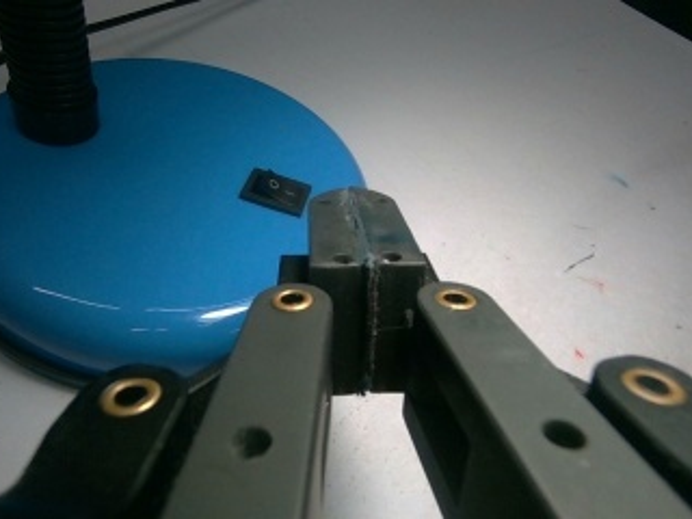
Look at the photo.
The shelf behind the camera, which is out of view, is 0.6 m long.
### I'm trying to figure out if the spot at pixel (x=671, y=271) or the spot at pixel (x=284, y=243) is closer to the camera. Which? Answer in a sentence.
Of the spot at pixel (x=671, y=271) and the spot at pixel (x=284, y=243), the camera is closer to the spot at pixel (x=284, y=243).

### How far is the black switch @ (x=277, y=193) from me, looking through this camera? Answer in a sentence.
The black switch @ (x=277, y=193) is at a depth of 15.6 cm.

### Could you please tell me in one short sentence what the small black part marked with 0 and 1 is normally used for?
It is normally used to turn an electrical device on or off.

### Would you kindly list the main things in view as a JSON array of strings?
["robot gripper", "blue round base", "black rocker switch", "black ribbed stem", "black cable", "white tabletop"]

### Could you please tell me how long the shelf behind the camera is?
0.6 m

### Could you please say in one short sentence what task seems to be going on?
The robot gripper appears to be reaching toward the rocker switch, perhaps to press it.

### What's the front-to-back distance from the spot at pixel (x=334, y=483) to the spot at pixel (x=511, y=22), relative to the camera? Answer in a sentence.
Measured from the camera, the spot at pixel (x=511, y=22) sits behind the spot at pixel (x=334, y=483) by 26.3 cm.

